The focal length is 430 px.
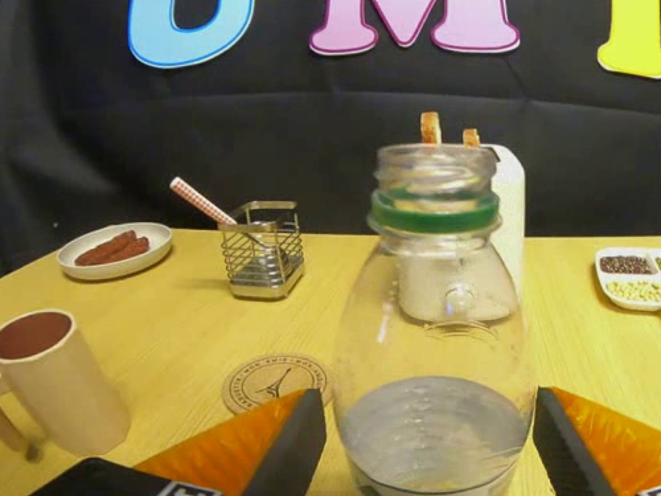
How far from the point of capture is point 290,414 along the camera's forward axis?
131mm

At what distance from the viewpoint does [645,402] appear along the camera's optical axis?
234 millimetres

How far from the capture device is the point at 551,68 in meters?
0.558

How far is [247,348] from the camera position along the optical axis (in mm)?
382

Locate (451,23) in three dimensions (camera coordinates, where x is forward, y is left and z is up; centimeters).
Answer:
(57.4, -17.1, 40.5)

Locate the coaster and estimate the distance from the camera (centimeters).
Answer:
(275, 382), 31.9 centimeters

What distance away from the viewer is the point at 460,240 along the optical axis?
10.2 centimetres

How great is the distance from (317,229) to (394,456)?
661 mm

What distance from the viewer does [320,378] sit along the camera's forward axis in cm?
31.7

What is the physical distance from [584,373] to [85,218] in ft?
3.427

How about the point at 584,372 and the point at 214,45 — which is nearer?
the point at 584,372

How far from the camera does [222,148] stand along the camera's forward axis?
29.75 inches

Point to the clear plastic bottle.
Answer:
[435,364]

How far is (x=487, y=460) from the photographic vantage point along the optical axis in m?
0.105

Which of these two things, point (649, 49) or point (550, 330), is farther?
point (649, 49)

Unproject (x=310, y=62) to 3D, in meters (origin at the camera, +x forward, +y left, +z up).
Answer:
(0.656, 0.048, 0.344)

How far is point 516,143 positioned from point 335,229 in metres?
0.346

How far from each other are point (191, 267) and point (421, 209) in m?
0.559

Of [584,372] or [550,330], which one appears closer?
[584,372]

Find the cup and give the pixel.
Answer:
(57, 380)
